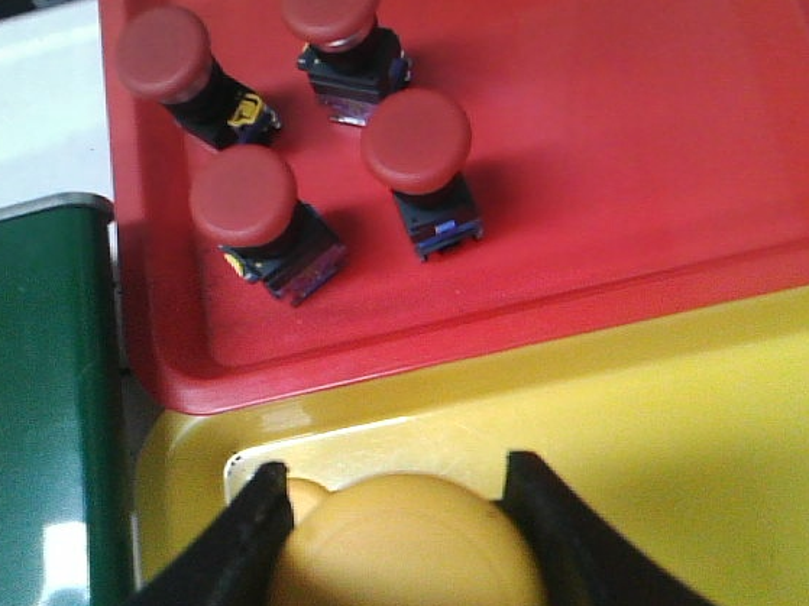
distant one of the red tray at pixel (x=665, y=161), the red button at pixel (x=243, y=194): the red tray
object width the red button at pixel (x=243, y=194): 3.8 cm
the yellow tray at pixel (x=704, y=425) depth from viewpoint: 27.8 cm
